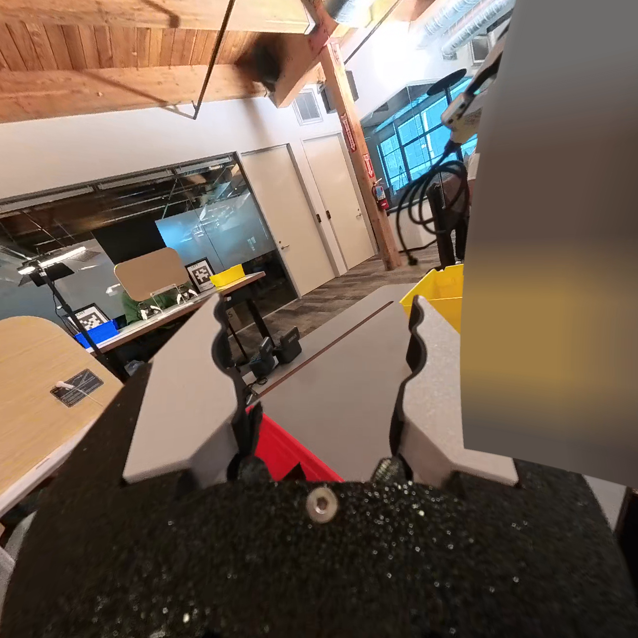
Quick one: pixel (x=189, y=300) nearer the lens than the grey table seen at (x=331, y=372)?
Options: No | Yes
No
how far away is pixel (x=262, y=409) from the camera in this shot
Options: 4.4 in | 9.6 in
9.6 in
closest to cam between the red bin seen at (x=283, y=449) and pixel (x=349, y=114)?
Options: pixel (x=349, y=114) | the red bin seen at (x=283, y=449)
the red bin seen at (x=283, y=449)
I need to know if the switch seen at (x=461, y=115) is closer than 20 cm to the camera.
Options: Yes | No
No
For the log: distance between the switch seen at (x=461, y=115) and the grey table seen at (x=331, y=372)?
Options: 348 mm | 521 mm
521 mm
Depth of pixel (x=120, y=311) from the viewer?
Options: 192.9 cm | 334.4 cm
334.4 cm
